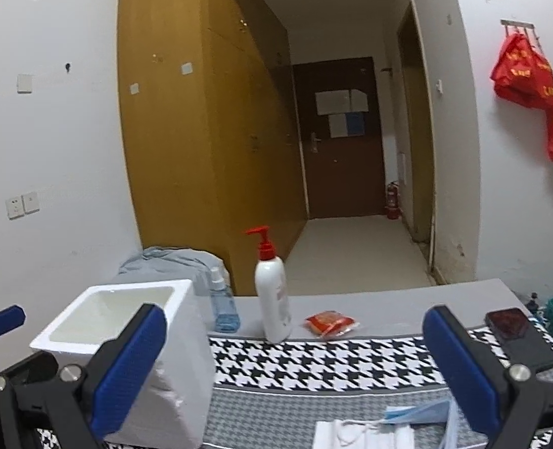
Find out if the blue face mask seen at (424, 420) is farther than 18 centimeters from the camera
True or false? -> True
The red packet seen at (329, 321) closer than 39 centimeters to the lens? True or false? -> False
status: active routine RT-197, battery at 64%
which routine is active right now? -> RT-197
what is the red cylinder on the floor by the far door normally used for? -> putting out fires
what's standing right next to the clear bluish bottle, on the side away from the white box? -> a white pump bottle with a red top
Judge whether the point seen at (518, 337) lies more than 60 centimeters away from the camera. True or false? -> False
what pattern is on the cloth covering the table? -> black and white houndstooth
